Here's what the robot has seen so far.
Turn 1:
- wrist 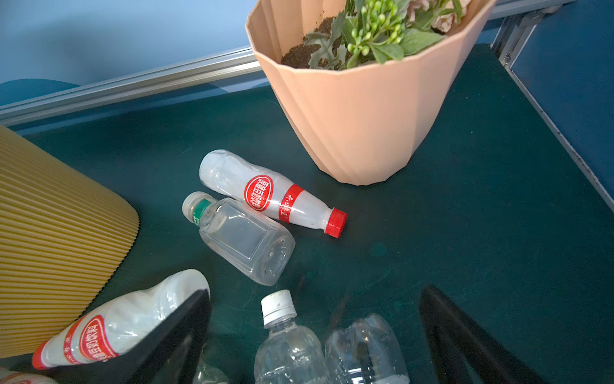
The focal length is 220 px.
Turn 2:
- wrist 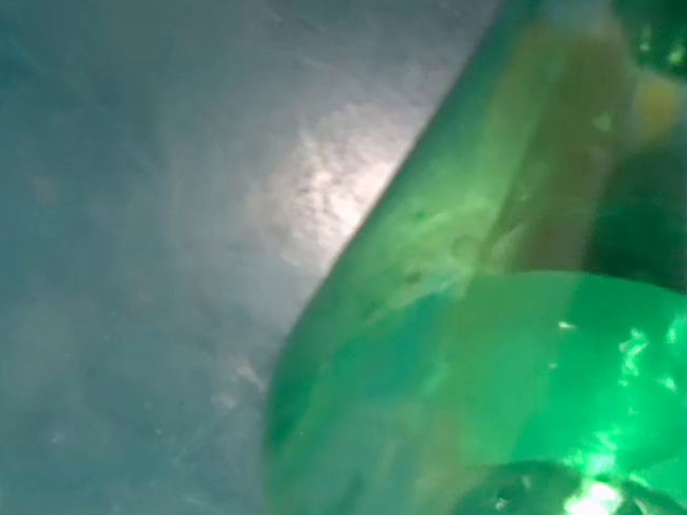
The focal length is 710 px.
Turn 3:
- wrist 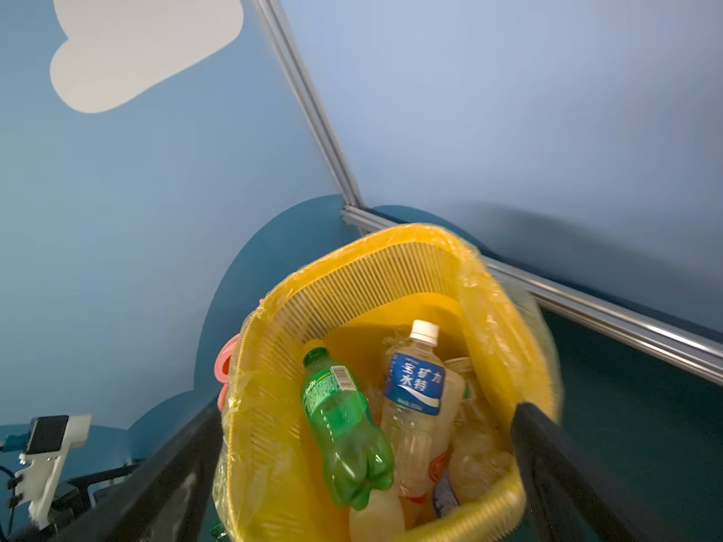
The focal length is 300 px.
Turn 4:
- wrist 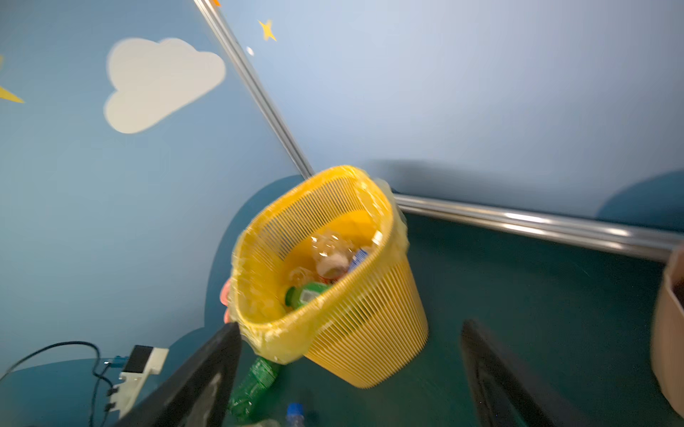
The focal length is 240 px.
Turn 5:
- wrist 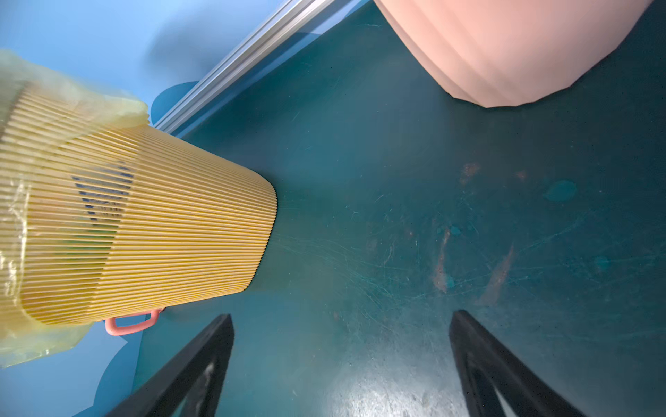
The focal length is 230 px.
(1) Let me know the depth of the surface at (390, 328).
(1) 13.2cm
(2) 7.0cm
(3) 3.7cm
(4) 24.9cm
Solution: 4
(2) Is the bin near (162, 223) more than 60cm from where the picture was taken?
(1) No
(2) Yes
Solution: 1
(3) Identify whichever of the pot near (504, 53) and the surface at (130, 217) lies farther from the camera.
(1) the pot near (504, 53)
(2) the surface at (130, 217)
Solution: 2
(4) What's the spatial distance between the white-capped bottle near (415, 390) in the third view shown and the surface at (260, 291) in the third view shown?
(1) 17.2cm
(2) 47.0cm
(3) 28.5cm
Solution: 2
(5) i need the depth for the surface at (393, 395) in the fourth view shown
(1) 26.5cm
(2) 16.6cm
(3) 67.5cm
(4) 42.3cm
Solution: 4
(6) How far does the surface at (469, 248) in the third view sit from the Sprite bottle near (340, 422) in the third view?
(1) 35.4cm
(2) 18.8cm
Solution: 2
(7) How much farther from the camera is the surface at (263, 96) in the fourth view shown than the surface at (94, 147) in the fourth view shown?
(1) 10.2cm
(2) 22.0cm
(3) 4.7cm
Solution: 2
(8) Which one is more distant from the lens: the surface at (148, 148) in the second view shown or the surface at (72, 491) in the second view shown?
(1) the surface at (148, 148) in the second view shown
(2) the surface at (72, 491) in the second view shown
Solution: 2
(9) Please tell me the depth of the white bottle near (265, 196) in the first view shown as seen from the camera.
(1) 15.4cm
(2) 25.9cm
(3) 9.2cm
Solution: 2
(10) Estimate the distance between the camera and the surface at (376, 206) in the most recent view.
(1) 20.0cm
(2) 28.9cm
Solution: 2
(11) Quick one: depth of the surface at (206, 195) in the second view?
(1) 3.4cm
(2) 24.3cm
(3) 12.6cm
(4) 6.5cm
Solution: 3
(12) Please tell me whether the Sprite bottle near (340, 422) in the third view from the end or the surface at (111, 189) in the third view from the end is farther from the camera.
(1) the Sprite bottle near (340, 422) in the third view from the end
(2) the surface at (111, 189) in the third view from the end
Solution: 2
